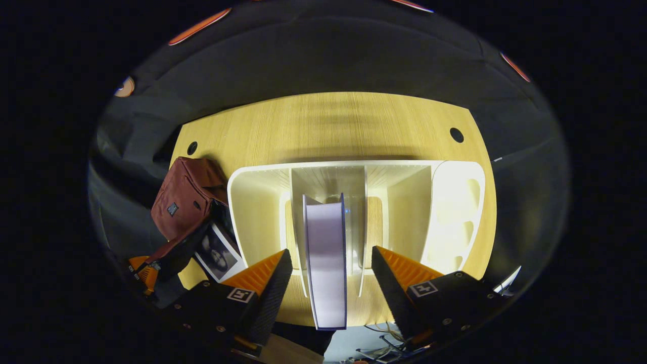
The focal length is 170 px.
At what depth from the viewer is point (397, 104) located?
1.245 feet

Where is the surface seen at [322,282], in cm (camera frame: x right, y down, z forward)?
(-0.1, 9.0, 11.3)

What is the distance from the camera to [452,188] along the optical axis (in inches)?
6.79

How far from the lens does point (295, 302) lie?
31.7cm

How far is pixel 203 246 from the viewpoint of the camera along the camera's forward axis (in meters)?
0.301

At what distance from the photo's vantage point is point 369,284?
1.019 feet

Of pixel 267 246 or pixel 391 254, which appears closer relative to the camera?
pixel 391 254

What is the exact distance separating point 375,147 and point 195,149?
1.825 feet

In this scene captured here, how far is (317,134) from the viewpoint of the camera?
1.248ft

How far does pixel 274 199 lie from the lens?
1.076 ft

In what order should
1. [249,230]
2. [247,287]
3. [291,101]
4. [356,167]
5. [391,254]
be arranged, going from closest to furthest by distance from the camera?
[247,287] < [391,254] < [356,167] < [249,230] < [291,101]

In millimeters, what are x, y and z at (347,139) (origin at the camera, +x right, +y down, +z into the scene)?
(56, -126, 373)

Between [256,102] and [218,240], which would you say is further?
[256,102]

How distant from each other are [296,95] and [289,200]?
342 millimetres

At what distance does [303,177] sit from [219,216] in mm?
259

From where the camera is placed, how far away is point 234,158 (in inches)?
15.30

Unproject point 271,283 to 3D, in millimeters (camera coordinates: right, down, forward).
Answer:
(-35, 75, 88)

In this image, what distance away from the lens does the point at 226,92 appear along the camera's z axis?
295 millimetres

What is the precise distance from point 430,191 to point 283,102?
0.446 m

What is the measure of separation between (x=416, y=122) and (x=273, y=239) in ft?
1.609

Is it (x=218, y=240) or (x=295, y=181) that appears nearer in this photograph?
(x=295, y=181)

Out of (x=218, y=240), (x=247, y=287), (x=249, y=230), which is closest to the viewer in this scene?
(x=247, y=287)

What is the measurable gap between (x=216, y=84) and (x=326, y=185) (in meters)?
0.374
